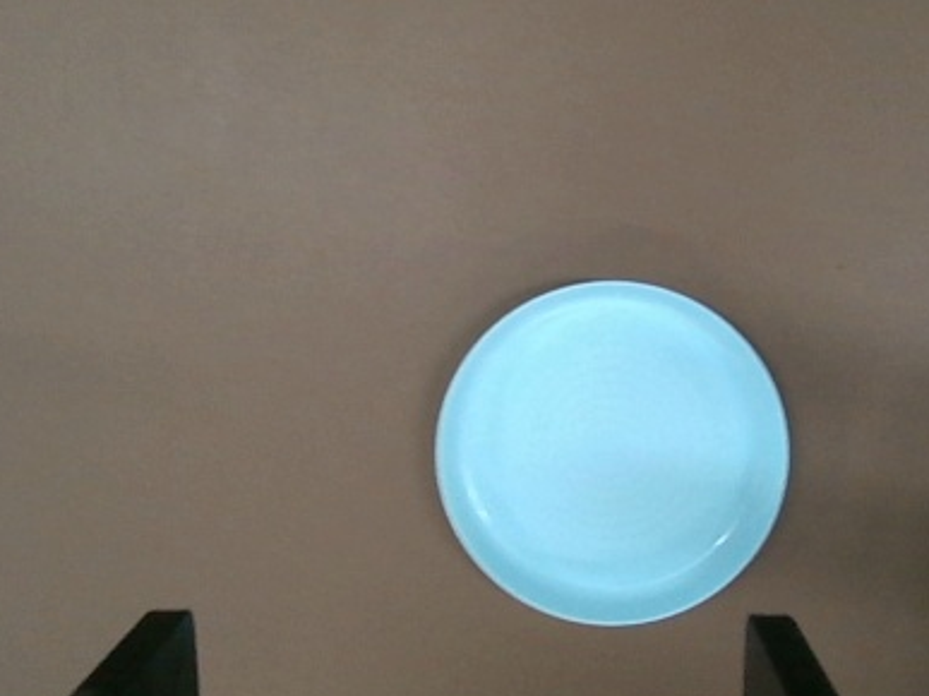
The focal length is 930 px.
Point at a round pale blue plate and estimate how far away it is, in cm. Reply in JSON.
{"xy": [613, 426], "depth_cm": 50.9}
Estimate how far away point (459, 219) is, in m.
0.509
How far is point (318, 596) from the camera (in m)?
0.527
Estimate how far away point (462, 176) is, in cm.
50.8
